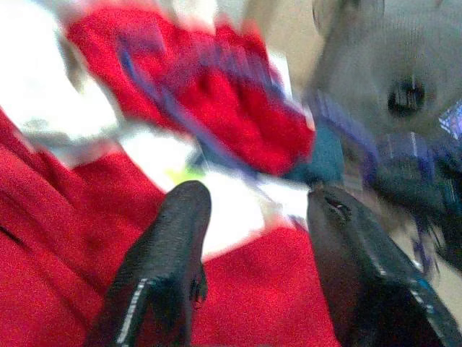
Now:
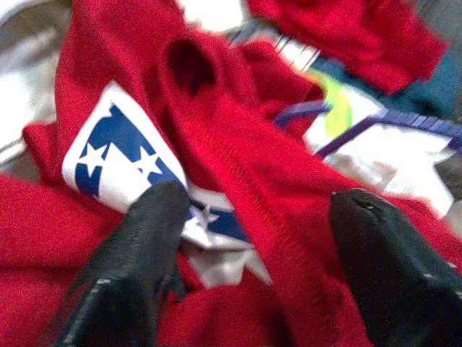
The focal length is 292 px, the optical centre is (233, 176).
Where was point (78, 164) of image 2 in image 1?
out of view
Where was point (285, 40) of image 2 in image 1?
[166, 139]
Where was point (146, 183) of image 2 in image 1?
out of view
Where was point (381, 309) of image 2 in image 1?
on the gripper
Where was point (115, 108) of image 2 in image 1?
out of view
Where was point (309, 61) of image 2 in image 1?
[191, 156]
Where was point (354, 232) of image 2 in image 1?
on the gripper
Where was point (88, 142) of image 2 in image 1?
out of view
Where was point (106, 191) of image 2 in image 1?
out of view
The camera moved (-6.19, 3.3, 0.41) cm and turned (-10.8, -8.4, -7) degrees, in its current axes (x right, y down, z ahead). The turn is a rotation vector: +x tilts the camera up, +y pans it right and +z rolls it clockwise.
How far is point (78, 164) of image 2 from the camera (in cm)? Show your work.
Same point in image 1: out of view, so can't triangulate
Depth ≈ 11.4 cm
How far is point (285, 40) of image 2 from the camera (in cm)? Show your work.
Same point in image 1: (166, 139)
Lens distortion: small
Without the rotation = (166, 139) rotated by (10.8, 8.4, 7) degrees = (216, 77)
Shift in x = 216 − 285 = -69 px
Pixels from centre = 216 − 233 = -17 px
Depth = (focal length × move right − pixels from centre × move ahead) ÷ shift = (292 × (-6.19) − (-17) × 0.41) ÷ (-69) = (-1807.48 − (-6.97)) ÷ (-69) = -1800.51 ÷ (-69) = 26.1 cm
